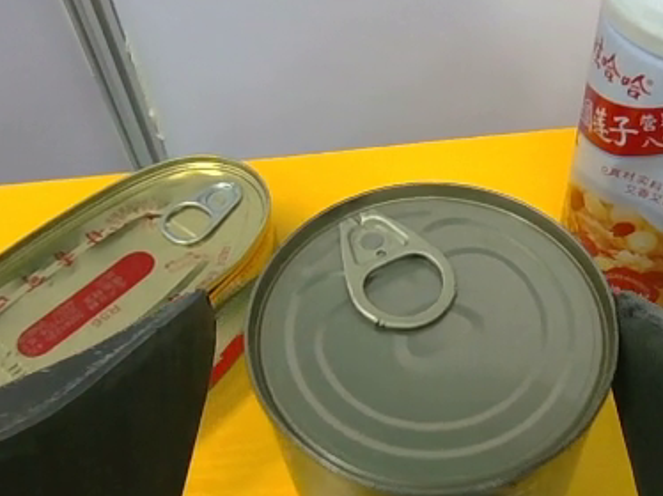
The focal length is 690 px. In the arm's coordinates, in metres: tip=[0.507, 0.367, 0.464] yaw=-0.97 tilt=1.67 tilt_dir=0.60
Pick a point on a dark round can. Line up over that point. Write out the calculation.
Dark round can: at (433, 339)
Spot straight below the gripper: (406, 312)
Offset right in the image ≈ 0.006 m
Offset up in the image ≈ -0.013 m
Image right, in the arm's axes = (cos(yaw), sin(yaw)) = (cos(-0.97), sin(-0.97)) = (0.565, -0.825)
Image up, in the arm's axes = (-sin(yaw), cos(yaw)) = (0.825, 0.565)
Move = offset right * image right + offset up * image up = 0.006 * (0.565, -0.825) + (-0.013) * (0.825, 0.565) = (-0.007, -0.012) m
Target = tip + move = (0.507, 0.367) + (-0.007, -0.012) = (0.500, 0.355) m
Length of the move = sqrt((-0.007)^2 + (-0.012)^2) = 0.014 m
Lined up before the move (within 0.02 m)? 0.014 < 0.02, so yes
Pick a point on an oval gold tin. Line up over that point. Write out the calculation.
Oval gold tin: at (61, 286)
Spot straight below the gripper: (406, 312)
Offset right in the image ≈ -0.117 m
Offset up in the image ≈ 0.057 m
Image right, in the arm's axes = (cos(yaw), sin(yaw)) = (cos(-0.97), sin(-0.97)) = (0.565, -0.825)
Image up, in the arm's axes = (-sin(yaw), cos(yaw)) = (0.825, 0.565)
Move = offset right * image right + offset up * image up = -0.117 * (0.565, -0.825) + 0.057 * (0.825, 0.565) = (-0.019, 0.129) m
Target = tip + move = (0.507, 0.367) + (-0.019, 0.129) = (0.488, 0.496) m
Length of the move = sqrt((-0.019)^2 + 0.129^2) = 0.130 m
Lined up before the move (within 0.02 m)? 0.130 >= 0.02, so no
